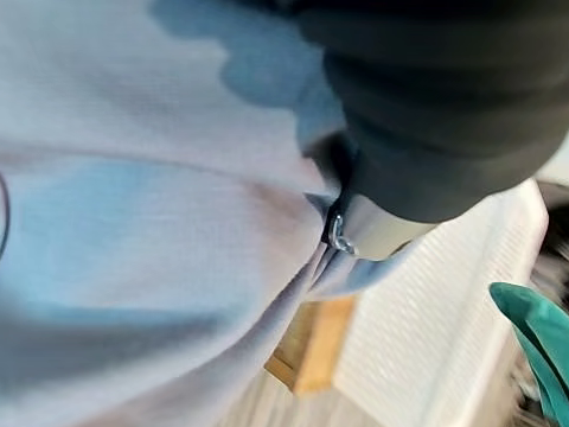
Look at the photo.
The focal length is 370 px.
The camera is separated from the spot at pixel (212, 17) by 8.0 centimetres.
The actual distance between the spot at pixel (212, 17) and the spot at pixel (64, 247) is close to 6.3 centimetres.
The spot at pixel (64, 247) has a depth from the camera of 8.7 centimetres.
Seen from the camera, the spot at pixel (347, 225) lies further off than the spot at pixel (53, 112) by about 2.7 centimetres.
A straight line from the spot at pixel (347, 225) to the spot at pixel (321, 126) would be 3.0 centimetres long.
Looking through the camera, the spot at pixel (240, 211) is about 8.7 centimetres away.
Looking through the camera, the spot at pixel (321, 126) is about 8.8 centimetres away.
